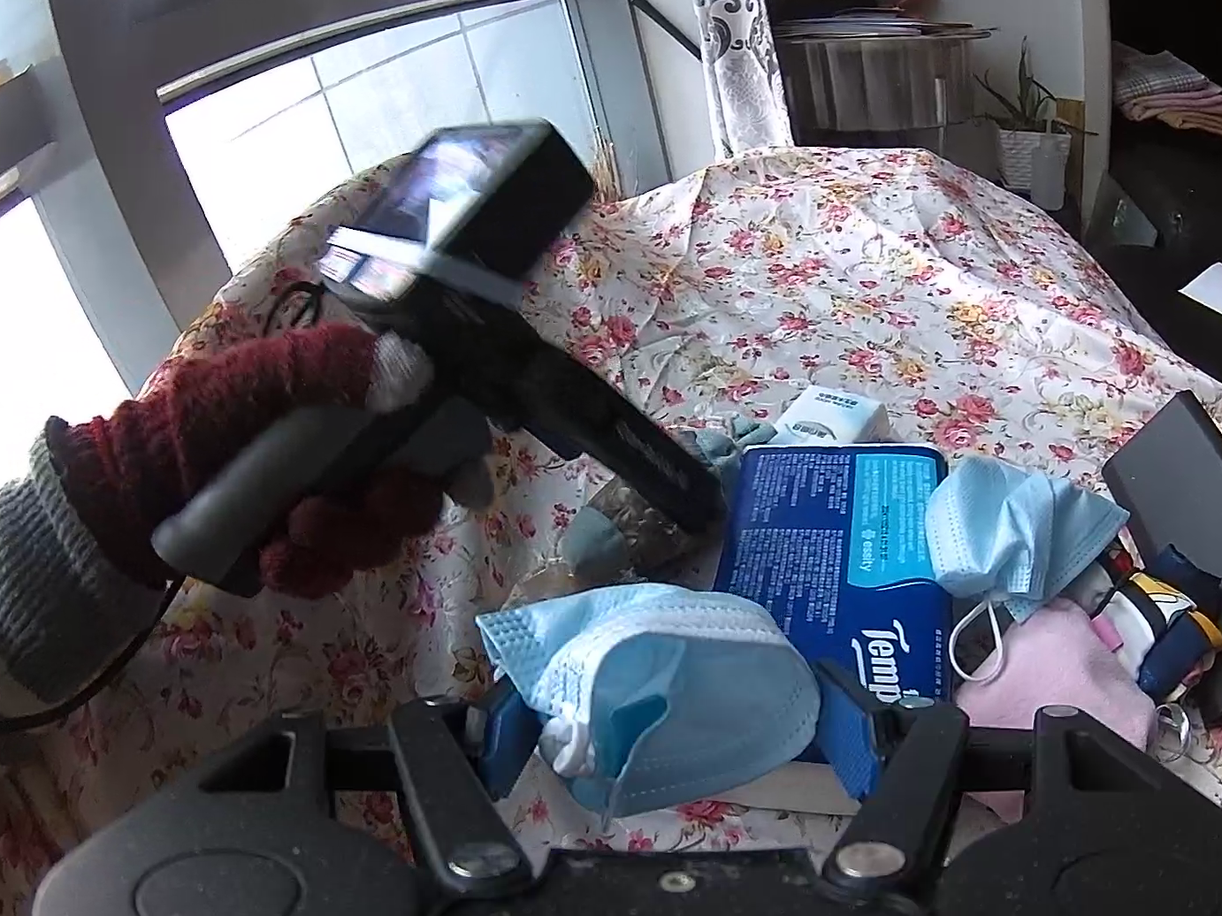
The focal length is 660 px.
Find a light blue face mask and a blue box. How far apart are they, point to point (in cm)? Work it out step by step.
Light blue face mask: at (671, 695), depth: about 11.0 cm
Blue box: at (823, 544), depth: about 25.5 cm
Offset across the image: about 6.0 cm
Depth offset = 25.5 - 11.0 = 14.5 cm
Total distance = sqrt(offset across the image^2 + depth offset^2) = sqrt(6.0^2 + 14.5^2) = 15.7 cm
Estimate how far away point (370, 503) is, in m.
0.20
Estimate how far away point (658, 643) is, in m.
0.11
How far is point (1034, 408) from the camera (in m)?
0.37
